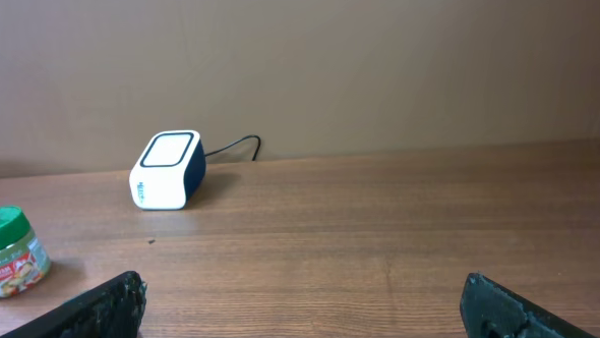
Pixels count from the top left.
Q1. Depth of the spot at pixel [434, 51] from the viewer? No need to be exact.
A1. 55 cm

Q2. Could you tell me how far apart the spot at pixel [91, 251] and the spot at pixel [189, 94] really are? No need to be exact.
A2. 31 cm

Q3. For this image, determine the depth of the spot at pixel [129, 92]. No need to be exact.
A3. 61 cm

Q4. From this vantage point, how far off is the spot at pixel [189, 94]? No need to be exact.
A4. 61 cm

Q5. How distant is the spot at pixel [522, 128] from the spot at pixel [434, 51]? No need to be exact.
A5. 23 cm

